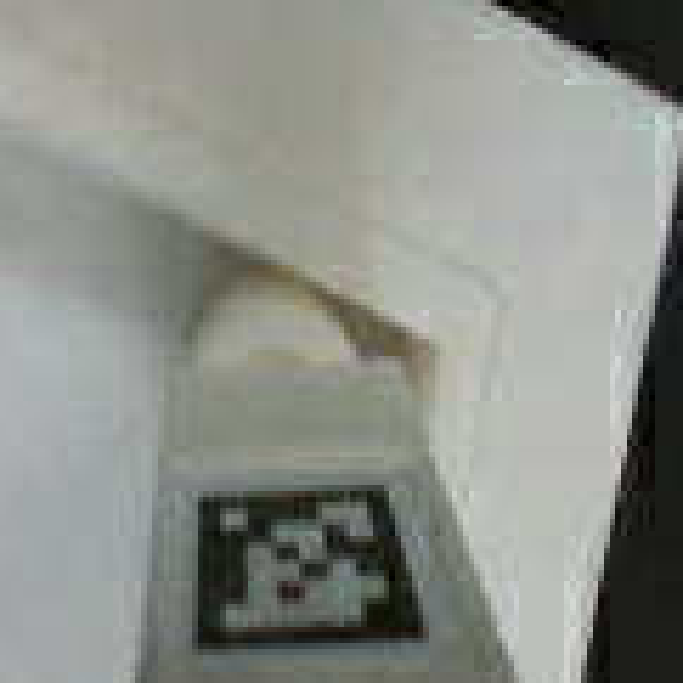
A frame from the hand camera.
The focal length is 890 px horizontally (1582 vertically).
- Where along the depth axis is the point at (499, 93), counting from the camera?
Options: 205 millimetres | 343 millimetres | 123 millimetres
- 123 millimetres
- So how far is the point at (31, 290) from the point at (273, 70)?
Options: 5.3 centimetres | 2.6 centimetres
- 5.3 centimetres
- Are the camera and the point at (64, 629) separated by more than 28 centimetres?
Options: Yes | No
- No
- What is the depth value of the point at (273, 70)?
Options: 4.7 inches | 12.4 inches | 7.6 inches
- 4.7 inches
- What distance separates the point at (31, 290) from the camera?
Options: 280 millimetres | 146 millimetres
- 146 millimetres
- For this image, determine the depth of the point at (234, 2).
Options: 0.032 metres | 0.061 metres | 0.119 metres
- 0.119 metres
